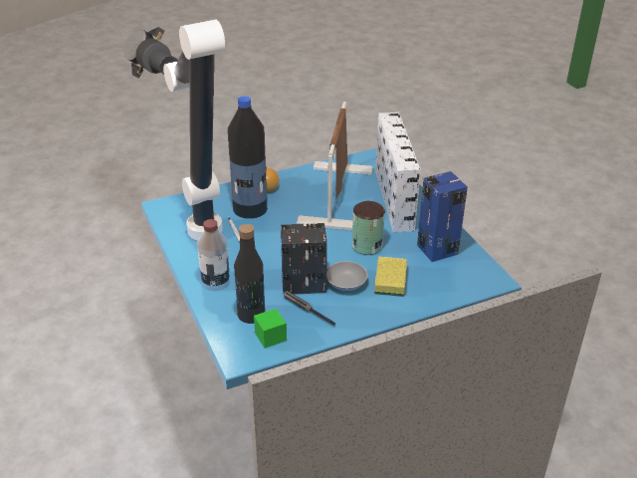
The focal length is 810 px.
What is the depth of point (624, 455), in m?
2.230
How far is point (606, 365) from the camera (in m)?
2.499
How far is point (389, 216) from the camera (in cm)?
203.2
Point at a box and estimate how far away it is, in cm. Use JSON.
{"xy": [397, 171], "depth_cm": 189.1}
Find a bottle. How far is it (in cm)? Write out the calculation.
Location: (247, 161)
Opposite edges: (229, 158), (265, 156)
Apparent size = sqrt((265 - 229)^2 + (158 - 156)^2) = 36 px
Real size: about 8.6 cm
Distance = focal length * real size / apparent size = 810 * 8.6 / 36 = 193.5 cm
